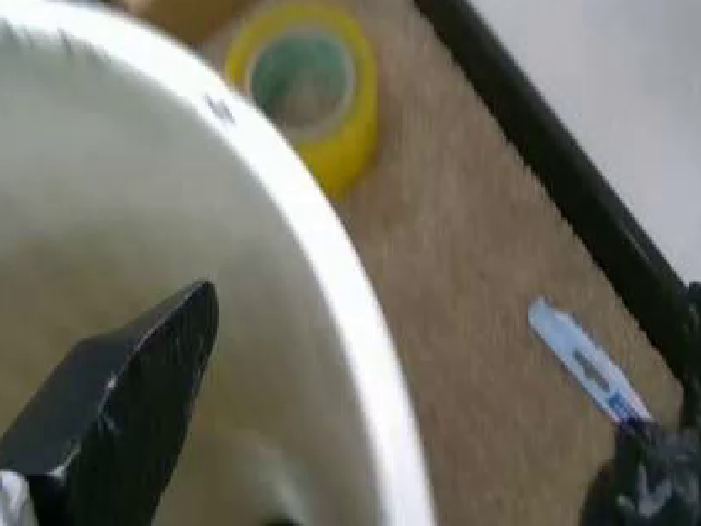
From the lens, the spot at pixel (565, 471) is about three hundred sixty-three millimetres away.
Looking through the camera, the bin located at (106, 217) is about one hundred eighty-six millimetres away.
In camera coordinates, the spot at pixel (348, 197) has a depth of four hundred fifty millimetres.
